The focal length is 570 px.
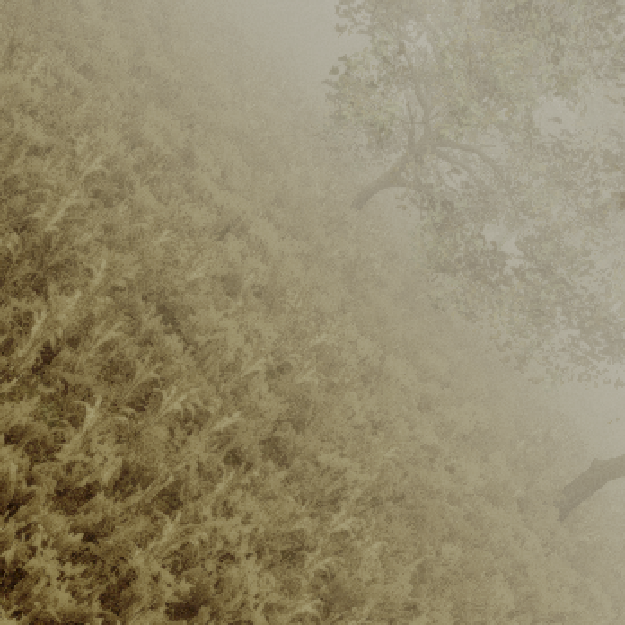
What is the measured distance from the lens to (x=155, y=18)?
14644 millimetres

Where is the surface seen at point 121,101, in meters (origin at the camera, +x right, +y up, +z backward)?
(-2.74, 3.04, -9.60)

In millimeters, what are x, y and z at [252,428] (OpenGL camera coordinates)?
(-614, -1252, -6134)

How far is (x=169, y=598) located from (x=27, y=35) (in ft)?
26.2

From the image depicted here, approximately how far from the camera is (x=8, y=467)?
4186 mm

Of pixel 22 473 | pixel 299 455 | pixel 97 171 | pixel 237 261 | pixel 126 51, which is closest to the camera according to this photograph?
pixel 22 473

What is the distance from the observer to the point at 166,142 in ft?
31.7

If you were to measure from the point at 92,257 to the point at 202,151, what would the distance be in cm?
454

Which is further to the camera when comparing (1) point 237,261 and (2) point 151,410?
(1) point 237,261

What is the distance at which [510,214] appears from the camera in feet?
46.5

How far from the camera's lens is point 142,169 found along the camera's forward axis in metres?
8.27

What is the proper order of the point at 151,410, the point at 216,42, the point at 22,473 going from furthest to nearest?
the point at 216,42
the point at 151,410
the point at 22,473

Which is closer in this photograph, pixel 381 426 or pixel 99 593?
pixel 99 593

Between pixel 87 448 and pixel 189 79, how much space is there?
395 inches

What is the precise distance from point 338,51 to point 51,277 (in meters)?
28.5

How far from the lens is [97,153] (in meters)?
7.18

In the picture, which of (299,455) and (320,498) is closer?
(320,498)

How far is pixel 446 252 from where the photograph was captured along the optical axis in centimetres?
1185

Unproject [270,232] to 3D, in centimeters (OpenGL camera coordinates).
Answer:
(-62, 123, -980)

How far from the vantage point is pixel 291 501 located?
16.6 ft

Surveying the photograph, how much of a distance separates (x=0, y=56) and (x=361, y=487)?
6539mm

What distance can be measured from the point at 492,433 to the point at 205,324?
6.19 metres

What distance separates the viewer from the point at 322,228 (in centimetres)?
1086
